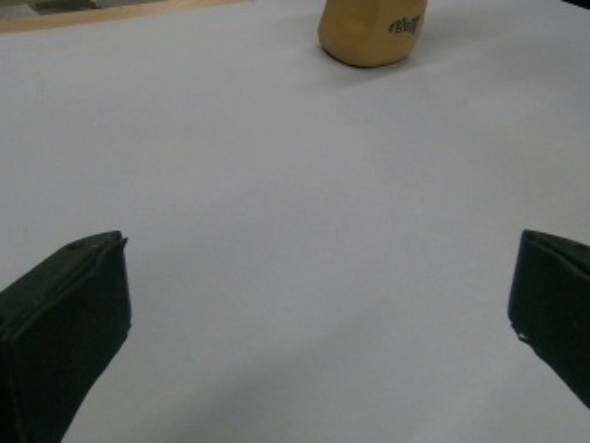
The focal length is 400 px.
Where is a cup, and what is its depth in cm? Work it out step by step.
Location: (371, 32)
Edge pixels: (319, 34), (417, 34)
Apparent size = 417 - 319 = 98 px
Real size ≈ 7.8 cm
Distance = focal length · real size / apparent size = 400 · 7.8 / 98 = 31.8 cm
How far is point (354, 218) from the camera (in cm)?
20.1
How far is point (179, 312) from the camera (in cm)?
15.5
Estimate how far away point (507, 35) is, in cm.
40.8
